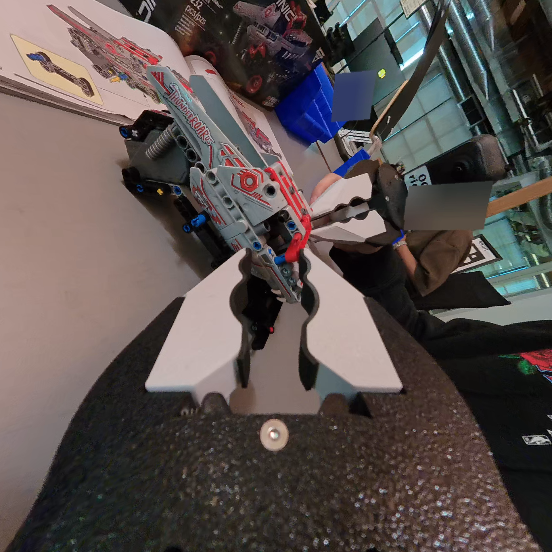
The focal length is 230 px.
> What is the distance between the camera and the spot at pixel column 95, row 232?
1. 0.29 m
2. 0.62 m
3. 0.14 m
3
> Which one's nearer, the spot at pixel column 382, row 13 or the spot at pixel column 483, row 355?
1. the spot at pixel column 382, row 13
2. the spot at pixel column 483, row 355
2
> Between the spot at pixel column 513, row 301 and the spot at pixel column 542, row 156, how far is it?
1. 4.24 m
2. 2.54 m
2
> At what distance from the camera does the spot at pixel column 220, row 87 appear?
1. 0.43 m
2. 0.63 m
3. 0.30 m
3
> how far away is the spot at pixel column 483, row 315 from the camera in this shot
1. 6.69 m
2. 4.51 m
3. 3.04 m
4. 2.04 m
3
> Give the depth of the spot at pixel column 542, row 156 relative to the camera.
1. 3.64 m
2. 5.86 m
1
